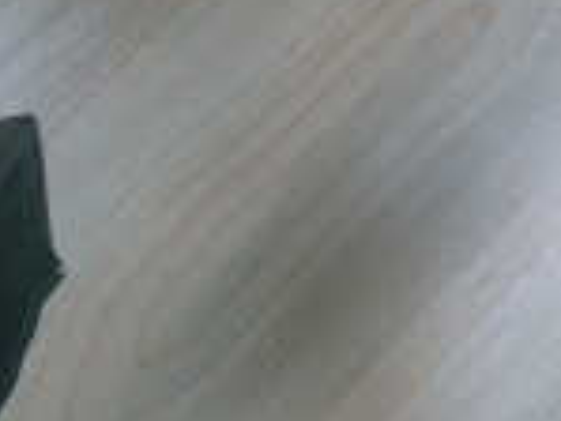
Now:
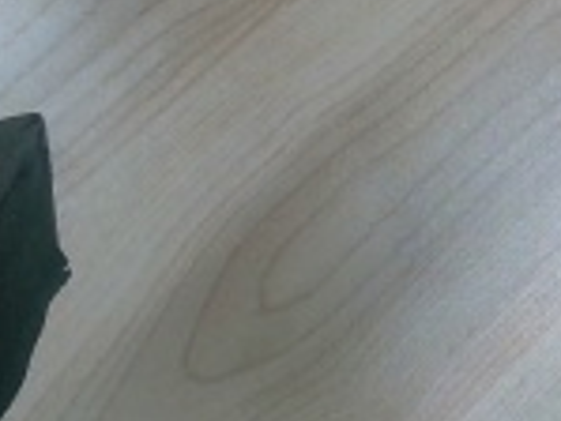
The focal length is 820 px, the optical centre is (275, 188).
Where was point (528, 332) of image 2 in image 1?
[418, 371]
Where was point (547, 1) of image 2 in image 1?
[424, 19]
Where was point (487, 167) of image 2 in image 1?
[367, 200]
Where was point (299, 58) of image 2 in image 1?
[164, 99]
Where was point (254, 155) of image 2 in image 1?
[123, 205]
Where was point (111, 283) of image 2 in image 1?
out of view
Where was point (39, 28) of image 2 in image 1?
out of view
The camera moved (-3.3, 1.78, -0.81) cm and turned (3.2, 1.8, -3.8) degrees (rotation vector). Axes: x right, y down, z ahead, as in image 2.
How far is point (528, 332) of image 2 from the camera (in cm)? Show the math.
Match in image 1: (418, 371)
Lens distortion: small
Without the rotation = (418, 371) rotated by (-3.2, -1.8, 3.8) degrees = (379, 427)
Parallax in x = 379 - 528 = -149 px
Pixels from centre = 379 - 275 = 104 px
Depth = (focal length * move right - pixels from centre * move ahead) / parallax = (820 * (-3.3) - 104 * (-0.81)) / (-149) = (-2706 - (-84.24)) / (-149) = -2621.76 / (-149) = 17.6 cm
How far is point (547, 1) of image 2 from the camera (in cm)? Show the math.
Match in image 1: (424, 19)
Lens distortion: small
Without the rotation = (424, 19) rotated by (-3.2, -1.8, 3.8) degrees = (405, 76)
Parallax in x = 405 - 547 = -142 px
Pixels from centre = 405 - 275 = 130 px
Depth = (focal length * move right - pixels from centre * move ahead) / parallax = (820 * (-3.3) - 130 * (-0.81)) / (-142) = (-2706 - (-105.3)) / (-142) = -2600.7 / (-142) = 18.3 cm
